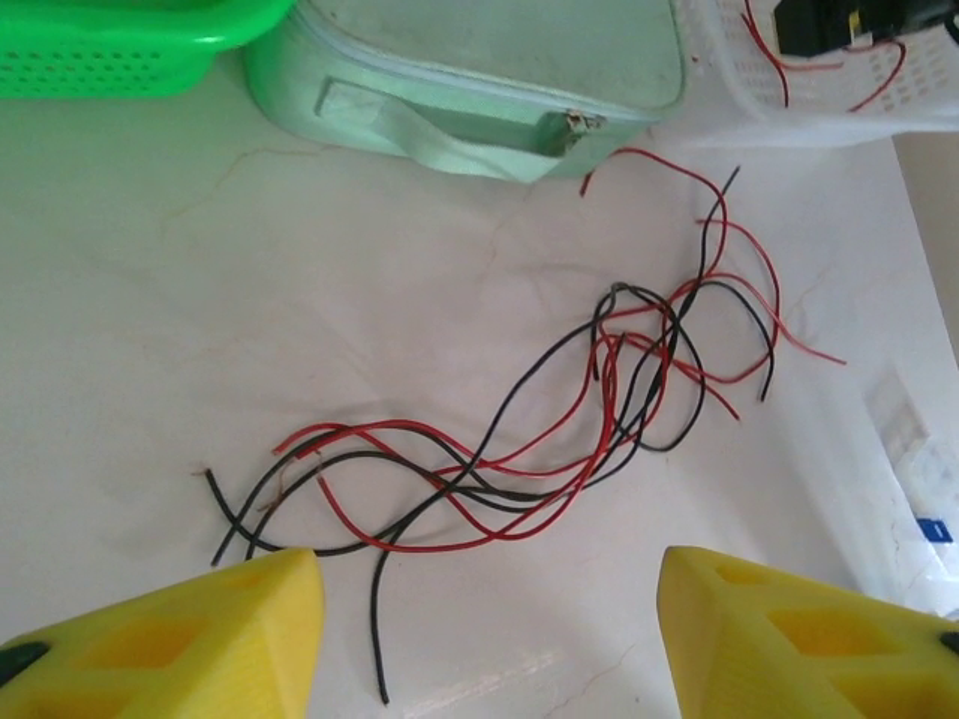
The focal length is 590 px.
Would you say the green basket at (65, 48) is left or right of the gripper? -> left
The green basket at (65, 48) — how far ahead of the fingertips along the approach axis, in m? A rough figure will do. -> ~0.19 meters
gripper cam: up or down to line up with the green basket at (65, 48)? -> up
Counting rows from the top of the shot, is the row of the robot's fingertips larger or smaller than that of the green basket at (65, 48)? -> larger
